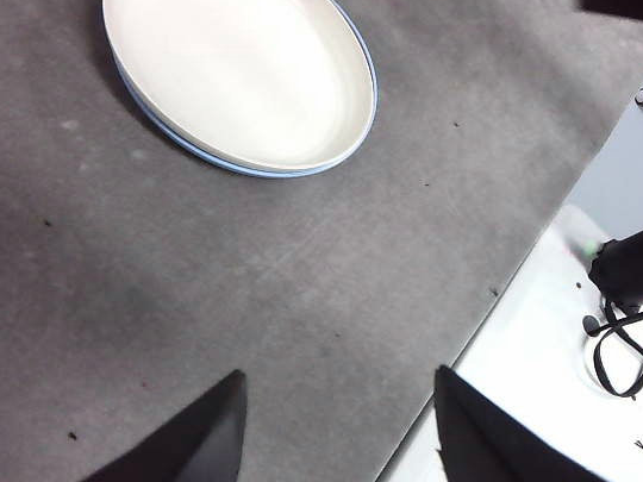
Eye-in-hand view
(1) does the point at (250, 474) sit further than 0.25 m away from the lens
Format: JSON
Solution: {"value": true}
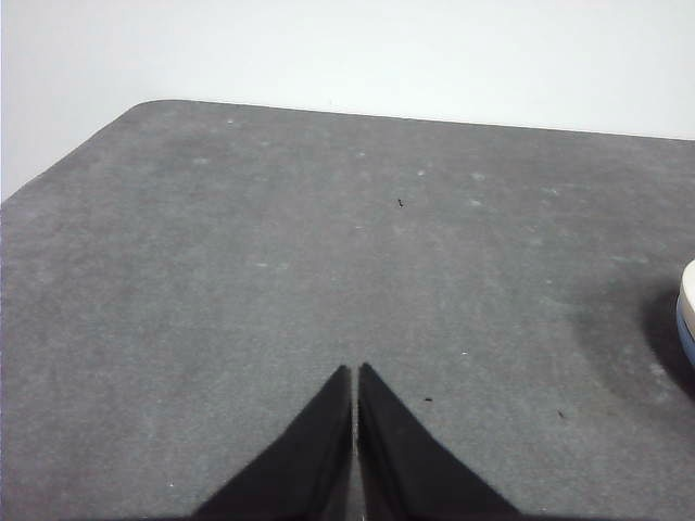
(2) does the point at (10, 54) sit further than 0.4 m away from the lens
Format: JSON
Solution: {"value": true}
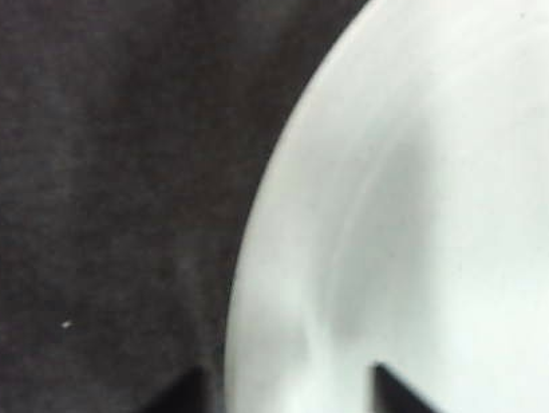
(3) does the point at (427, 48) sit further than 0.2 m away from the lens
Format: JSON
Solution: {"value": false}
